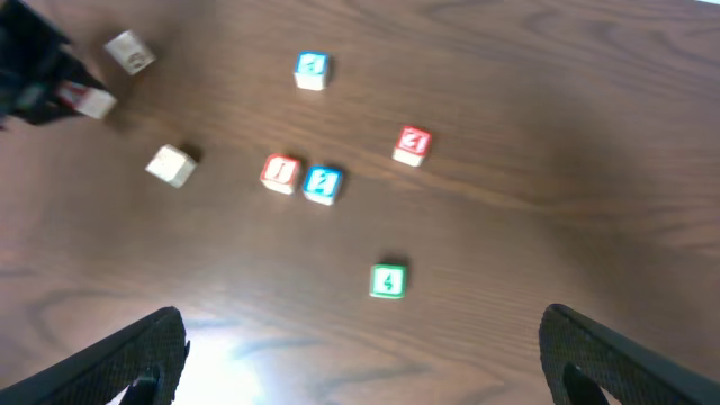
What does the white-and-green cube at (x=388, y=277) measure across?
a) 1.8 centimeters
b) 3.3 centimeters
b

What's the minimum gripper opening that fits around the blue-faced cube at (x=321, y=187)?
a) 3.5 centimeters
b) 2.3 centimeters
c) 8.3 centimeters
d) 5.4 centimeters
a

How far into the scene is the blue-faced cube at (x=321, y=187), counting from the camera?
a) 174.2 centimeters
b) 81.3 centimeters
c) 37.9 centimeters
c

